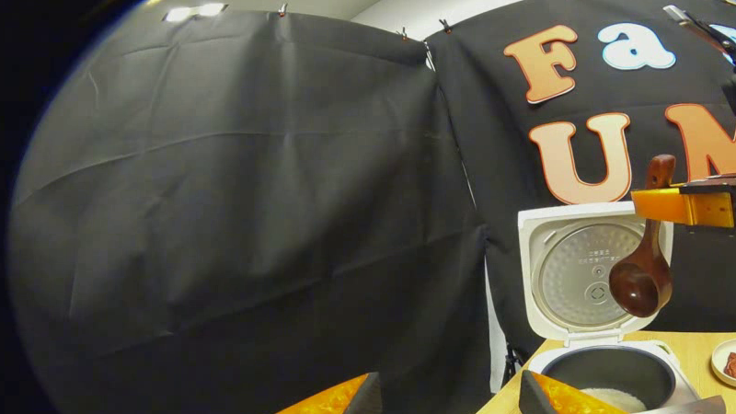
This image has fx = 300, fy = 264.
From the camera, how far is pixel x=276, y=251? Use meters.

0.597

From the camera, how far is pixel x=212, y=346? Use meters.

0.478

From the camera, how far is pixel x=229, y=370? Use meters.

0.482

